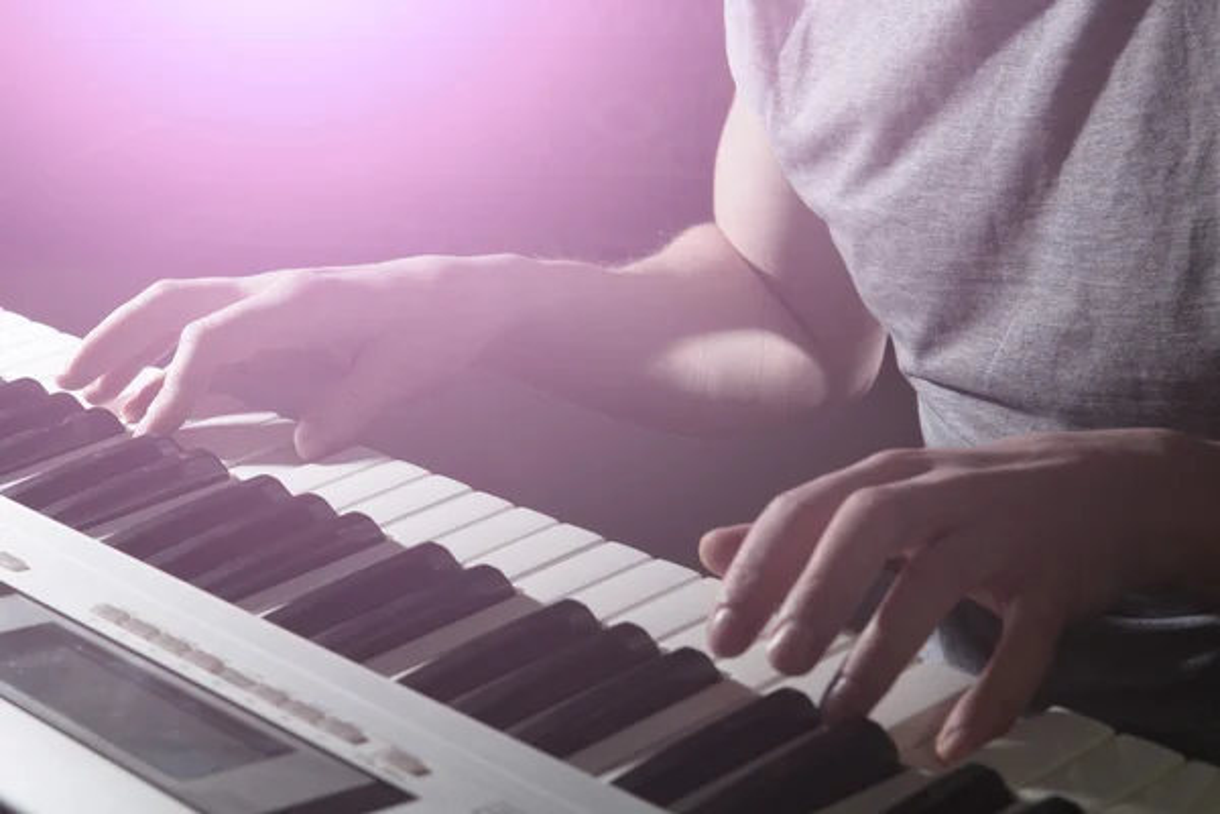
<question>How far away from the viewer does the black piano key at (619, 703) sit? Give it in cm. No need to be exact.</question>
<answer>92</answer>
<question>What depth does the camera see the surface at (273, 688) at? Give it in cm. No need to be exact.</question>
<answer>95</answer>
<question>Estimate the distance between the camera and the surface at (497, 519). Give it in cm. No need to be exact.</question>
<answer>109</answer>
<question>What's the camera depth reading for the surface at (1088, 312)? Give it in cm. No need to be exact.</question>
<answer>121</answer>
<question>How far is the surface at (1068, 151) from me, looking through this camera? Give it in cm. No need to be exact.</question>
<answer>121</answer>
